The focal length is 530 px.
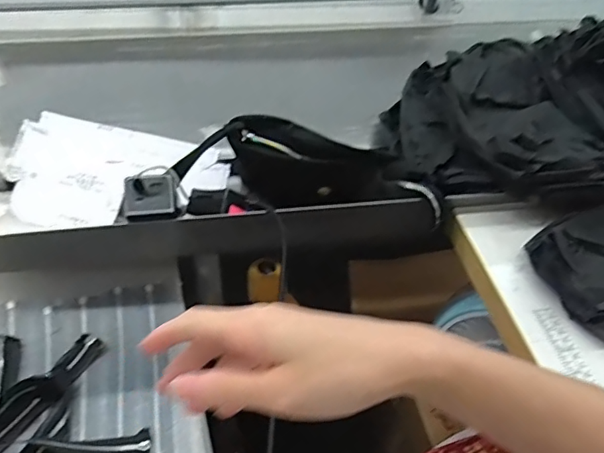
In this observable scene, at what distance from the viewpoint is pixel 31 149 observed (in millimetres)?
734

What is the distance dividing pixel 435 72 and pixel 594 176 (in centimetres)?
27.7

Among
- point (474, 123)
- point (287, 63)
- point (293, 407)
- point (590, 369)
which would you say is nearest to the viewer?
point (293, 407)

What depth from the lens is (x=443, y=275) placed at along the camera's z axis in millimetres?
1040

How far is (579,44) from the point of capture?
732 millimetres

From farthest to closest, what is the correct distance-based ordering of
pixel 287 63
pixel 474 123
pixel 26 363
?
1. pixel 287 63
2. pixel 474 123
3. pixel 26 363

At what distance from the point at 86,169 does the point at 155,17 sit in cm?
30.7

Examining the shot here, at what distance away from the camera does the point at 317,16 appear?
0.90 meters

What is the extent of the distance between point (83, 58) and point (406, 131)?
493mm

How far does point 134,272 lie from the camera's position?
2.290 feet

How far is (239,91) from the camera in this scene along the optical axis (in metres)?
0.81

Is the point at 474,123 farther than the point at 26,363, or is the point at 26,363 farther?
the point at 474,123

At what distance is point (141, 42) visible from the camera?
0.84m

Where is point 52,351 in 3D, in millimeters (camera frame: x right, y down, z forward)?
(-292, 147, 603)

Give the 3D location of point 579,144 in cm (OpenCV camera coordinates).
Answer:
(31.5, -9.1, 61.7)

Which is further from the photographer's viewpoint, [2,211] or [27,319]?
[2,211]

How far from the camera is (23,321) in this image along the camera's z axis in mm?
626

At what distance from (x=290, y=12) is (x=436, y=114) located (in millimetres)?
302

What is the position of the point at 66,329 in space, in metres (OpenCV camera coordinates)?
(-0.284, 0.125, 0.625)

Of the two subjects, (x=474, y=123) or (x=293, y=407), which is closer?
(x=293, y=407)

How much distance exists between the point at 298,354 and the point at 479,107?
530mm

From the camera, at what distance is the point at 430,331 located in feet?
0.87

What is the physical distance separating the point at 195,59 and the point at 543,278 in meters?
0.59
